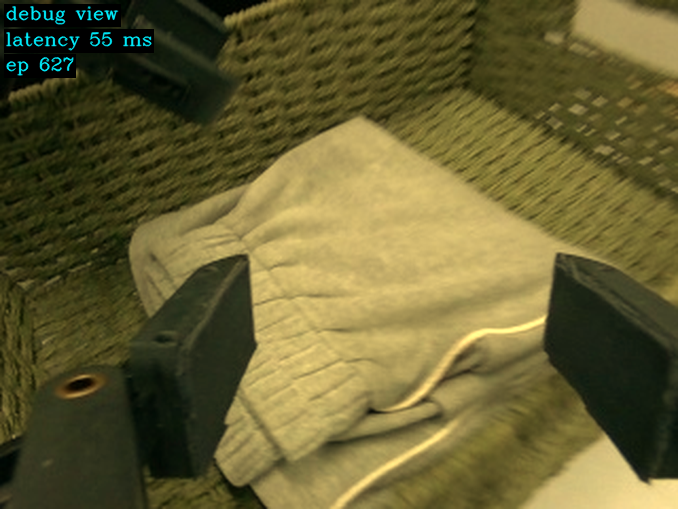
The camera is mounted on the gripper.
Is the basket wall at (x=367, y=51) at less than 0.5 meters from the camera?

yes

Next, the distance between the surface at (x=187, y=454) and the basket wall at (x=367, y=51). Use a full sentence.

From the surface at (x=187, y=454) to the basket wall at (x=367, y=51) it is 0.302 meters.

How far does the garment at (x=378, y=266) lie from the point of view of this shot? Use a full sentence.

In this image, the depth of the garment at (x=378, y=266) is roughly 0.235 meters.

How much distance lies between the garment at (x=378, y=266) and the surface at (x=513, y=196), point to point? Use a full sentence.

Between the garment at (x=378, y=266) and the surface at (x=513, y=196), the distance is 0.118 meters.

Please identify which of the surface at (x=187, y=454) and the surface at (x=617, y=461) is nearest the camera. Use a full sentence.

Between the surface at (x=187, y=454) and the surface at (x=617, y=461), the lens is nearest to the surface at (x=187, y=454).

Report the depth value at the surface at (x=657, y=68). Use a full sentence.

Looking through the camera, the surface at (x=657, y=68) is about 0.255 meters away.

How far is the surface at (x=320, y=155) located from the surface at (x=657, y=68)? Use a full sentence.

A string stretched from the surface at (x=320, y=155) to the surface at (x=657, y=68) would measure 0.206 meters.

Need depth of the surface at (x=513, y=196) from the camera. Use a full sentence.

Along the camera's viewing axis, the surface at (x=513, y=196) is 0.293 meters out.

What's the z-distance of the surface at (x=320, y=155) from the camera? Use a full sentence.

The depth of the surface at (x=320, y=155) is 0.307 meters.

